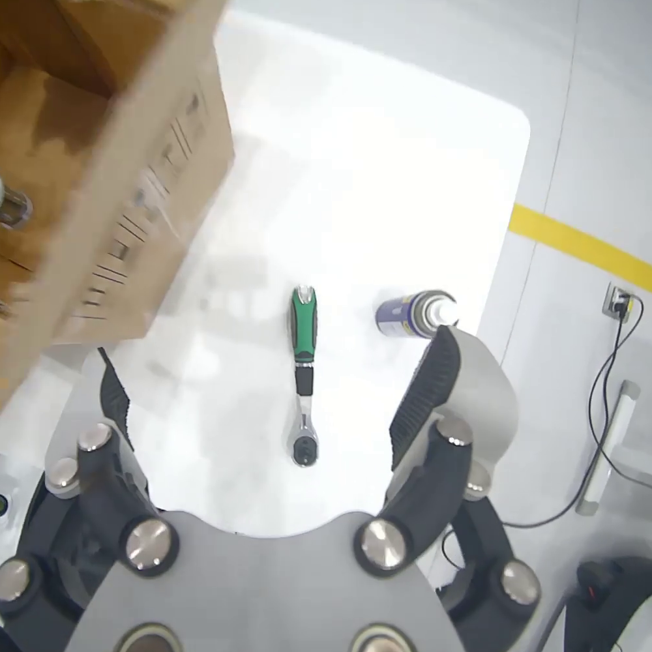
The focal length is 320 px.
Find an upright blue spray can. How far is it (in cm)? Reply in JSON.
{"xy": [411, 314], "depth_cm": 28.1}
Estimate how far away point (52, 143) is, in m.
0.358
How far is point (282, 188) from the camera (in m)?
0.370
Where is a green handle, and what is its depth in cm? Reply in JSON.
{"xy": [304, 326], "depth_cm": 34.1}
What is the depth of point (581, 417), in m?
0.996
